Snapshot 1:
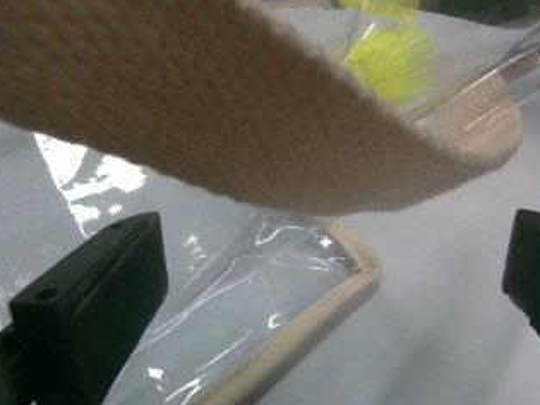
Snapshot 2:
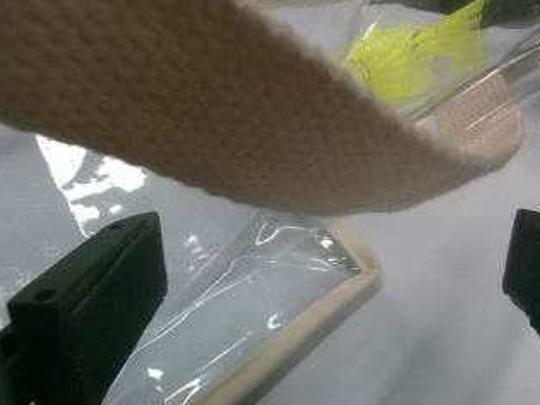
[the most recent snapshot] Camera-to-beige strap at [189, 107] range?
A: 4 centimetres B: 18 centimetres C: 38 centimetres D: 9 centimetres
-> A: 4 centimetres
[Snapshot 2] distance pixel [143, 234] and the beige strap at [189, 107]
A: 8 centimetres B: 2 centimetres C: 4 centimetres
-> C: 4 centimetres
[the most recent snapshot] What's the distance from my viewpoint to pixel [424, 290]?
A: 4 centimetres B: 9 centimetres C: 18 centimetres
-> C: 18 centimetres
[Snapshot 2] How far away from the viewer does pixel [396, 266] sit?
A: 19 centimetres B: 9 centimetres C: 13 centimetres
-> A: 19 centimetres
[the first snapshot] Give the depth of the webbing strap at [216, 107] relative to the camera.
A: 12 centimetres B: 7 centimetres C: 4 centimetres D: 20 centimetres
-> C: 4 centimetres
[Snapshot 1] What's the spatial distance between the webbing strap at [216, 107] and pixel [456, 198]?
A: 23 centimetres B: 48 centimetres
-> A: 23 centimetres
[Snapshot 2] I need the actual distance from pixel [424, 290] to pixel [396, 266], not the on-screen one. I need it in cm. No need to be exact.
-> 2 centimetres.
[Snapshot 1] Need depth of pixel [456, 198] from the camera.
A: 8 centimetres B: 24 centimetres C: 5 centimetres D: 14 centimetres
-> B: 24 centimetres
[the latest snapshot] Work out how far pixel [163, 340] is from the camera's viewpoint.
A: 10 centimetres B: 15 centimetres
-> B: 15 centimetres
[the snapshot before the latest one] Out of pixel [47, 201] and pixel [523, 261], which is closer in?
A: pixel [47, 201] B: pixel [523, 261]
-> B: pixel [523, 261]
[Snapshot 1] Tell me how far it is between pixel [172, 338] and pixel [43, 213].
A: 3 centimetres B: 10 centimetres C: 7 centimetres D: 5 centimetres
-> B: 10 centimetres
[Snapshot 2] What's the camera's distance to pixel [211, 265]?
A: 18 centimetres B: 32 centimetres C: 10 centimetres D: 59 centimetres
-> A: 18 centimetres
